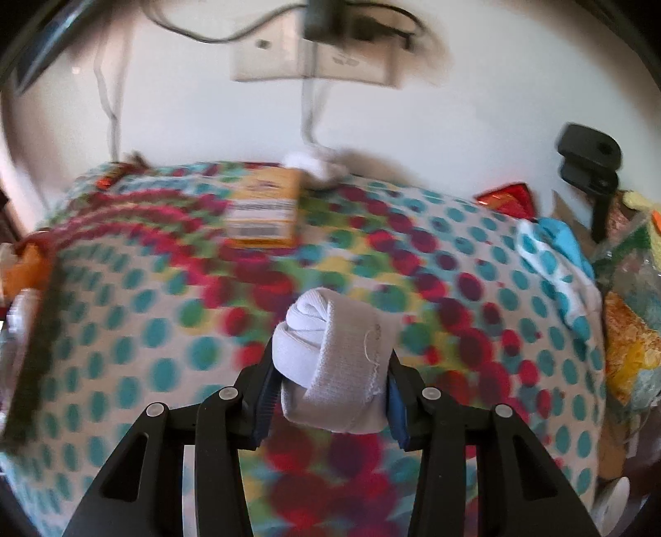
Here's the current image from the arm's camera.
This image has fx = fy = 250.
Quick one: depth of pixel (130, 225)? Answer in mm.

Roughly 223 mm.

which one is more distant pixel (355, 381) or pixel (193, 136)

Pixel (193, 136).

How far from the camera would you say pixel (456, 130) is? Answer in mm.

Roughly 214 mm.

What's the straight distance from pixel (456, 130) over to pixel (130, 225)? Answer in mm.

Roughly 381 mm.

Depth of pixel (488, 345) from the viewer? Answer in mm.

Roughly 154 mm.

